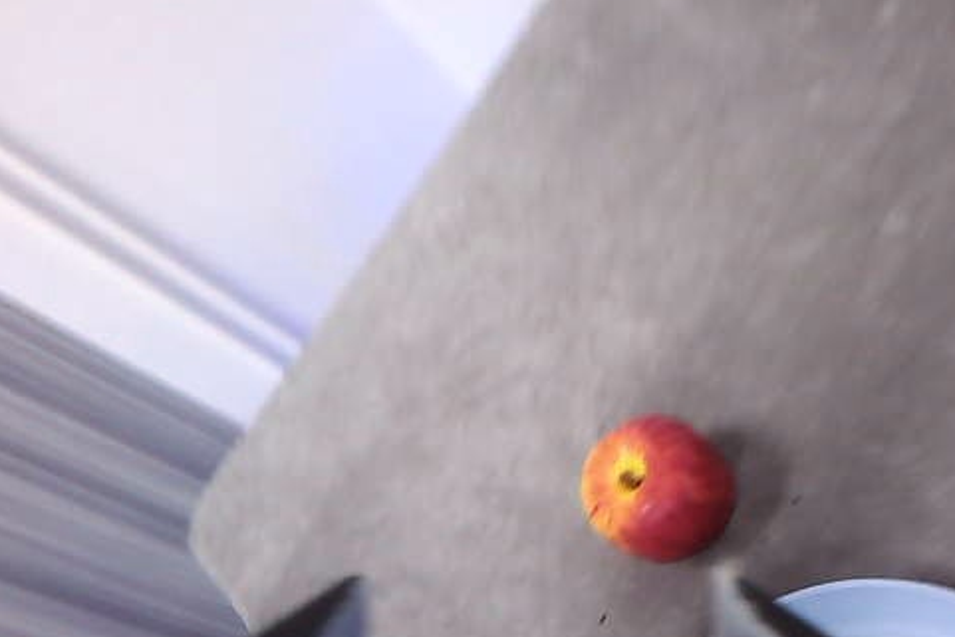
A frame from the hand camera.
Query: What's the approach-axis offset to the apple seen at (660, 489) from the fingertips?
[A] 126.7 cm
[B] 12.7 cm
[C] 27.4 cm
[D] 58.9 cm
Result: [C]
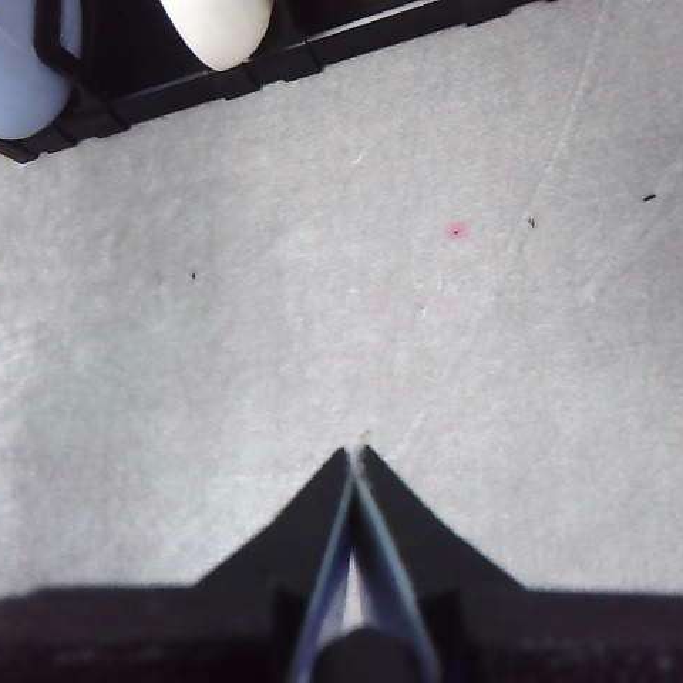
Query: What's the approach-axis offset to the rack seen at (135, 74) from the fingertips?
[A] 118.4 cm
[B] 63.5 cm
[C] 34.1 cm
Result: [C]
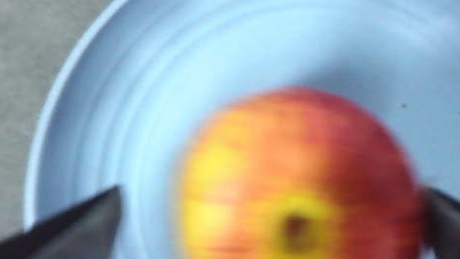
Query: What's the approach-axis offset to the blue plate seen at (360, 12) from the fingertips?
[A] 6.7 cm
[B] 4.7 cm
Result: [A]
